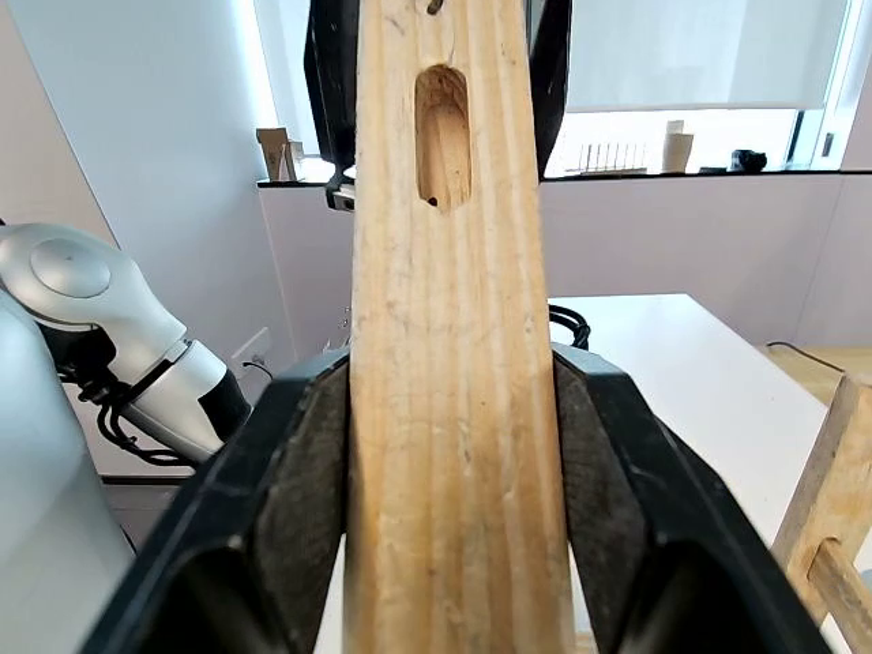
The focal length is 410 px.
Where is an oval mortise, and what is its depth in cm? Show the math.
Location: (444, 138)
Edge pixels: (440, 64), (444, 209)
Apparent size = sqrt((444 - 440)**2 + (209 - 64)**2) = 145 px
Real size ~ 3.6 cm
Distance = focal length * real size / apparent size = 410 * 3.6 / 145 = 10.2 cm
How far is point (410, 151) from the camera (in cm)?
9.4
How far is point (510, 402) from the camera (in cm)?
7.9
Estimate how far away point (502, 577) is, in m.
0.07
